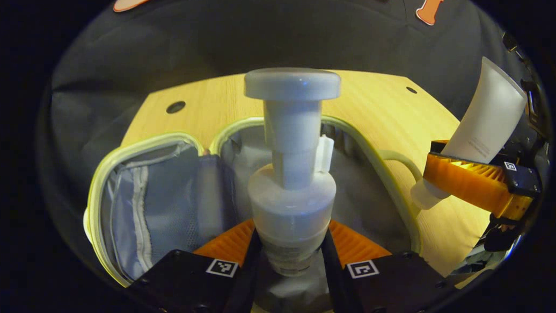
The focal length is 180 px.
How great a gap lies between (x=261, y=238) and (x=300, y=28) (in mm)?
550

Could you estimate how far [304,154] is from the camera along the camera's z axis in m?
0.077

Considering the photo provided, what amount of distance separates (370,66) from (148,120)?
2.659 ft

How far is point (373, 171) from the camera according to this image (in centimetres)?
22.3

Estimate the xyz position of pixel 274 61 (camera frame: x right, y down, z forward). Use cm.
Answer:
(-1.7, -34.0, 46.6)

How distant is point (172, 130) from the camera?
364 millimetres

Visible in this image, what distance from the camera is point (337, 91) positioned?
0.063 m

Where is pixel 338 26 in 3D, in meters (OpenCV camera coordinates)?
(0.178, -0.455, 0.359)

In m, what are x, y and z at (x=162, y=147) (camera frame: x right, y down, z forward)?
(-0.198, -0.014, 0.246)

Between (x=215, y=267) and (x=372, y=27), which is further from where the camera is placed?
(x=372, y=27)

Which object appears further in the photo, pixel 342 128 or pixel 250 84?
pixel 342 128

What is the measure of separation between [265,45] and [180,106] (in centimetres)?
31.9

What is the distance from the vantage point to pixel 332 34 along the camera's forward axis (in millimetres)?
391

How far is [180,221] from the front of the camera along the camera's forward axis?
184mm

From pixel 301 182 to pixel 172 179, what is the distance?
22.3 centimetres

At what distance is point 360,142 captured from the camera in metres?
0.240

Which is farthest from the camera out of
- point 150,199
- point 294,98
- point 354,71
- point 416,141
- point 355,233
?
point 354,71

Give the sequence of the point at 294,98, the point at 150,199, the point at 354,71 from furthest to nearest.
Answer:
the point at 354,71 → the point at 150,199 → the point at 294,98

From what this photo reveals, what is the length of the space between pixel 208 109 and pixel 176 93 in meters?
0.187

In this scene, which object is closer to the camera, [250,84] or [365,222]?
[250,84]

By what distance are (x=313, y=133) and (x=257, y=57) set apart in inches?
19.76

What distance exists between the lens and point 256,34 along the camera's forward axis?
361 millimetres

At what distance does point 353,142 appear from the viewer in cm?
25.6
